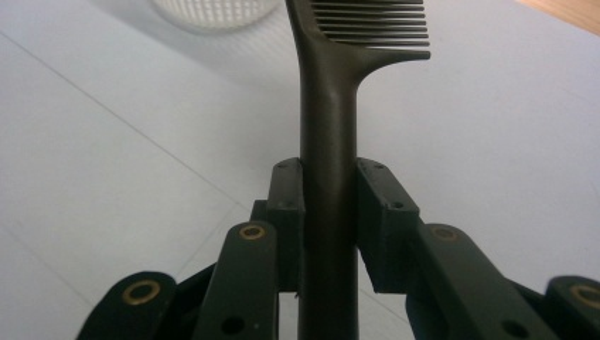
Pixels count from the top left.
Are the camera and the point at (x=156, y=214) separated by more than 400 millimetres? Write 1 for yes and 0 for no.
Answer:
0
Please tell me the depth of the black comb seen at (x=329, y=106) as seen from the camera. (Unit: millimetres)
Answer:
83 millimetres.
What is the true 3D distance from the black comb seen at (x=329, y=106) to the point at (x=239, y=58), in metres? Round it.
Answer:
0.18 metres.
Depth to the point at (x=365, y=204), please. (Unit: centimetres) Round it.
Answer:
9 centimetres.
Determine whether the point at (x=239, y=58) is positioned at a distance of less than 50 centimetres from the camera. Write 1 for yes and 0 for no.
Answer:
1
